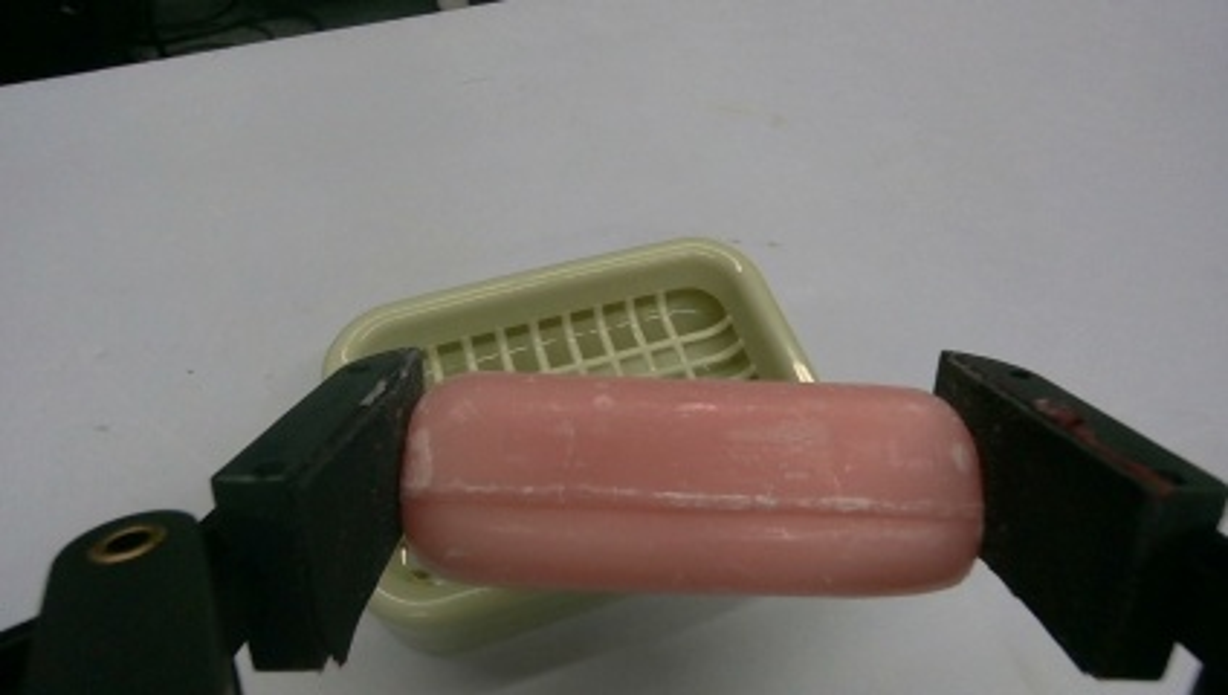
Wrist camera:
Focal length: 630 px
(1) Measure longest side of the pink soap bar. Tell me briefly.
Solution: Approximately 7.3 cm.
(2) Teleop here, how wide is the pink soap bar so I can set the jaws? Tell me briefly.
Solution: 2.6 cm, roughly.
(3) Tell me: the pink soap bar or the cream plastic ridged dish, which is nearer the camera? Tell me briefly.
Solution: The pink soap bar, it seems.
